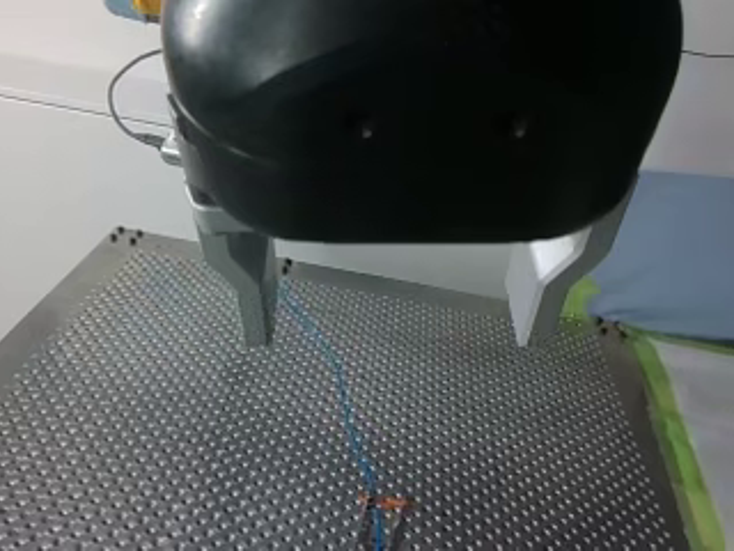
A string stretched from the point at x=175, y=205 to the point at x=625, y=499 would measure 118.8 cm.
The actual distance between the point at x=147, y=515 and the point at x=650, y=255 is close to 98.9 cm.
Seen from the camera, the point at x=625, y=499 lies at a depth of 75.7 cm.
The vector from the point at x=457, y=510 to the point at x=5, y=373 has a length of 51.5 cm.
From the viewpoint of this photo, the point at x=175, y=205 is 160.9 cm away.
